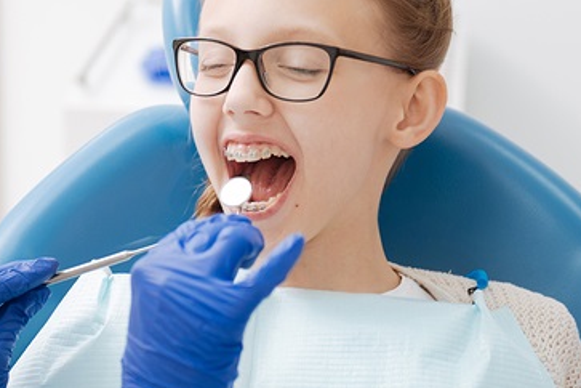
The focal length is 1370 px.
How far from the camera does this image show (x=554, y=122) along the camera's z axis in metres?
2.59

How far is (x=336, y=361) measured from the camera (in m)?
1.29

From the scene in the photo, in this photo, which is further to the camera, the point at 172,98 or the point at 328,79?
the point at 172,98

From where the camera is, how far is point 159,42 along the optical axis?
8.26 feet

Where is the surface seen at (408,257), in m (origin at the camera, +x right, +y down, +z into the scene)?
(0.13, 0.07, 1.49)

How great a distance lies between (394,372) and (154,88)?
1.17 metres

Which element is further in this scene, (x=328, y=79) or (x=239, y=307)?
(x=328, y=79)

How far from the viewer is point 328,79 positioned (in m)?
1.32

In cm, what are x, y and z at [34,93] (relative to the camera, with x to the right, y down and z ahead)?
(-51, -20, 276)

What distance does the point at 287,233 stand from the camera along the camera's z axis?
1362mm

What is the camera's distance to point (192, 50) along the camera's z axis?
140 centimetres

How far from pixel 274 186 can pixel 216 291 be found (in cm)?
35

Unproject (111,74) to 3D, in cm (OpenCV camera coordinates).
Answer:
(-32, -21, 246)

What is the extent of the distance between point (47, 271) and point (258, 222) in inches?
8.5

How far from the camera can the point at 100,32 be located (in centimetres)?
270

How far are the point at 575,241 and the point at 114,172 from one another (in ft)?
1.57

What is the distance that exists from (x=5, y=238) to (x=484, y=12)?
4.60 ft

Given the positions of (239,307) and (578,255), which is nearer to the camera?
(239,307)

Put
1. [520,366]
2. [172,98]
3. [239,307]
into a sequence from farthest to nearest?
1. [172,98]
2. [520,366]
3. [239,307]

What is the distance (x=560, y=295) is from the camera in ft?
4.60

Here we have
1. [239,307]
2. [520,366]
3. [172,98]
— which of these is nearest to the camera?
[239,307]

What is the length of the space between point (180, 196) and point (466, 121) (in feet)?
1.03

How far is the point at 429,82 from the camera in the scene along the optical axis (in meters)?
1.39
